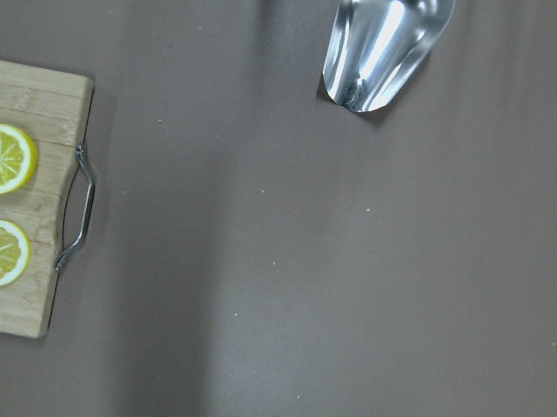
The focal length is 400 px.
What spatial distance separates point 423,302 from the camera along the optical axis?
38.5 centimetres

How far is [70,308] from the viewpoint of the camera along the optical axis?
1.220 ft

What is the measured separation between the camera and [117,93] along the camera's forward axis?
379 mm

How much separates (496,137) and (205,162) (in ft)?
0.925

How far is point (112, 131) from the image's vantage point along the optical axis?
37.8cm

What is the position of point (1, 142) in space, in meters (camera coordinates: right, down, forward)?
(-0.238, -0.055, 0.343)

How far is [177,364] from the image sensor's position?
375 mm

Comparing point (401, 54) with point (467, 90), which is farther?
point (467, 90)

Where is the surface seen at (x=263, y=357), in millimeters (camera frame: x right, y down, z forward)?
(-15, 141, 378)

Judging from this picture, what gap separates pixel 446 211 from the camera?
0.388 metres

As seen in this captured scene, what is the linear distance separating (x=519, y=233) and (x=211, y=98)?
0.323 metres

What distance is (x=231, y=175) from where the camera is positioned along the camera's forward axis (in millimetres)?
381

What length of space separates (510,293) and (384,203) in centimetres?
15.1

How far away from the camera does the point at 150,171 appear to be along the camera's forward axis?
0.378m

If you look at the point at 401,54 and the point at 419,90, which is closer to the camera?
the point at 401,54

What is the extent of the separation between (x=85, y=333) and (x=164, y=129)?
0.204 m

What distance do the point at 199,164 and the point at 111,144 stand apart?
0.276 feet

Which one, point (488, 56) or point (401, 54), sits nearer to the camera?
point (401, 54)

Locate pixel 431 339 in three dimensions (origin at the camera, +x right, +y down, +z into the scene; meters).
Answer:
(0.145, 0.127, 0.385)

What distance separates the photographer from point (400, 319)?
38.4cm

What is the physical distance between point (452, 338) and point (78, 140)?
1.297 feet
